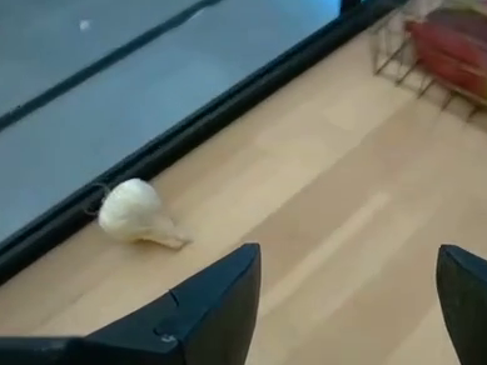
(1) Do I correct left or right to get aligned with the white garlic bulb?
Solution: left
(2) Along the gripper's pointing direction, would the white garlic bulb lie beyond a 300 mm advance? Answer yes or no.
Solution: no
